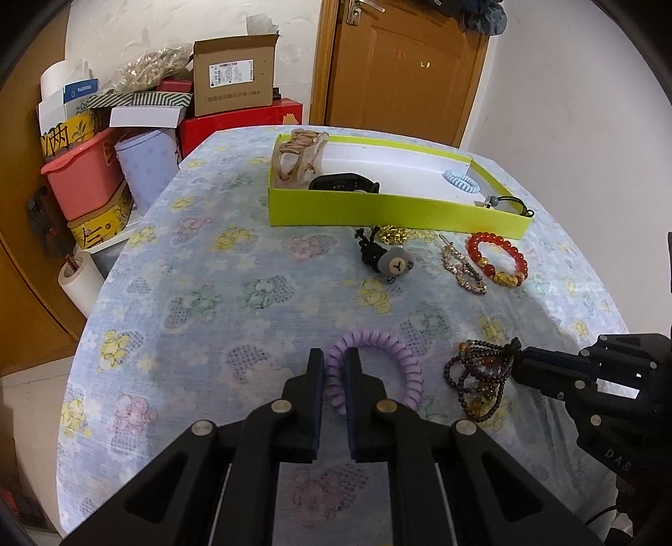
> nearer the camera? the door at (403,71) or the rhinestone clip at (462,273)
The rhinestone clip
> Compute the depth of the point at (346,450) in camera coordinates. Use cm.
Around 10.1 cm
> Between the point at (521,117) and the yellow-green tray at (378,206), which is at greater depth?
The point at (521,117)
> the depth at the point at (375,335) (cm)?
Around 13.9 cm
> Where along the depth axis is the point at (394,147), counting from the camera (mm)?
Around 294 mm
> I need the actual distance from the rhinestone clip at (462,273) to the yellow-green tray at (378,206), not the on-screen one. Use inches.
Around 3.3 in
